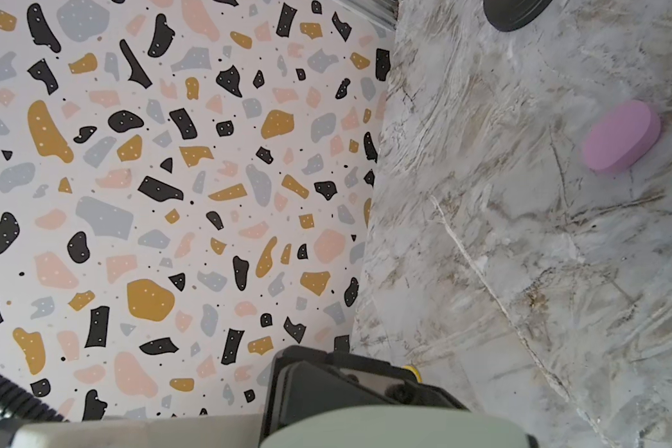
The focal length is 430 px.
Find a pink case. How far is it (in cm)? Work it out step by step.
Pixel: (624, 133)
Edge pixels: (601, 119), (639, 157)
Size in pixels = √((639 - 601)² + (157 - 119)²) = 54 px
True size ≈ 4.5 cm
Depth = focal length × true size / size in pixels = 430 × 4.5 / 54 = 35.8 cm
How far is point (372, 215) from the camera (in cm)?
70.5
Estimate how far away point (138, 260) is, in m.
0.613
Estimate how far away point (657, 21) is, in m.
0.370
